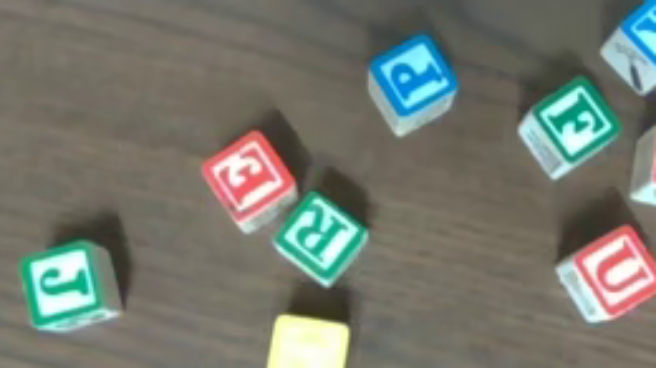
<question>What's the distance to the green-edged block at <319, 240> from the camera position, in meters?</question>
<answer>It's 0.340 meters away.</answer>
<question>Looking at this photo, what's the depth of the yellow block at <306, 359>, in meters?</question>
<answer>The yellow block at <306, 359> sits about 0.332 meters away.</answer>
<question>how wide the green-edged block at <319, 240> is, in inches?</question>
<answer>1.2 inches, roughly.</answer>
